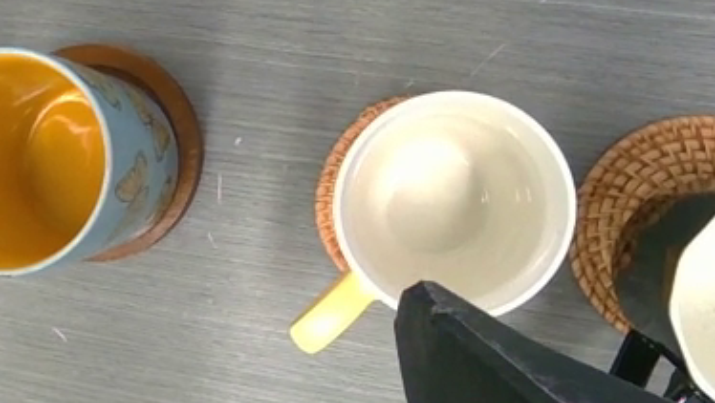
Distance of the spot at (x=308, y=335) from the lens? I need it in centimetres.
30.9 cm.

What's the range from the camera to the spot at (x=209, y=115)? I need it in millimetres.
404 mm.

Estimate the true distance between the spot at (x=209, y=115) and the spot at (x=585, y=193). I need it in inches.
7.0 in.

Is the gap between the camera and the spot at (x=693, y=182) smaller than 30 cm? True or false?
False.

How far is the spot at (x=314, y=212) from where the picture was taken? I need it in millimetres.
406 mm.

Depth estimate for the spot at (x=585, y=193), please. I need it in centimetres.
39.7 cm.

